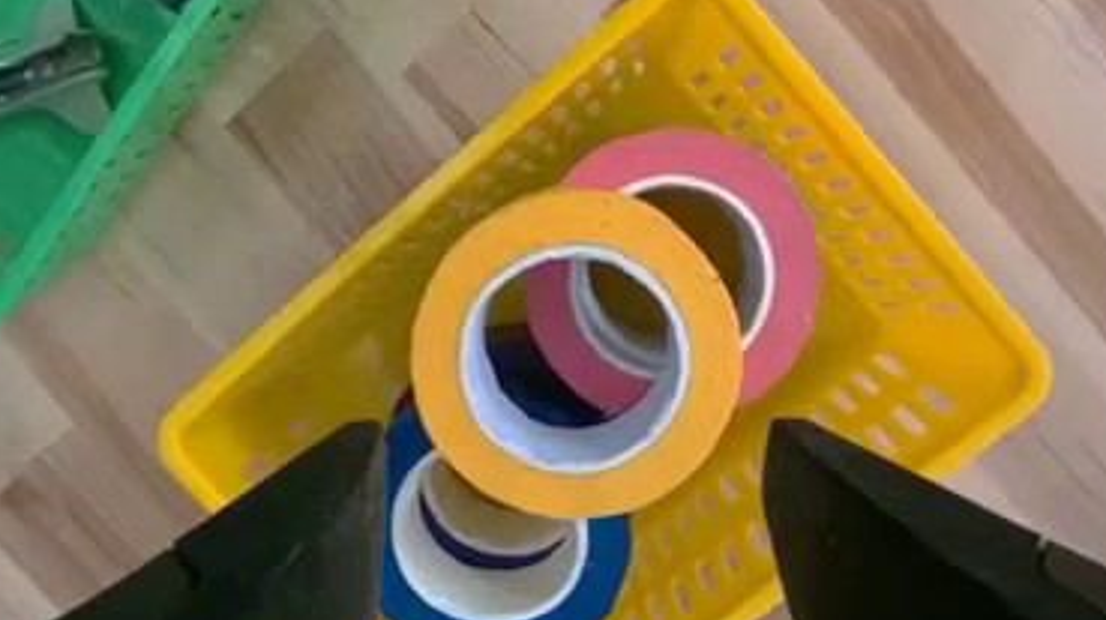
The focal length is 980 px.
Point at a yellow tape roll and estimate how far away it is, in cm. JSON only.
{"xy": [603, 468], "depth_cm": 18.0}
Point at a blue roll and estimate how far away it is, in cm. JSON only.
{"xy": [490, 618], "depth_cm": 21.2}
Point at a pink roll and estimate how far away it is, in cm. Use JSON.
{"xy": [603, 354], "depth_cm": 20.1}
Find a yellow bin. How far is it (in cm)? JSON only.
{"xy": [921, 375], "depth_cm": 21.9}
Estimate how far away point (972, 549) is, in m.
0.073
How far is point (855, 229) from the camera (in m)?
0.212
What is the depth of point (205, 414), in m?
0.208
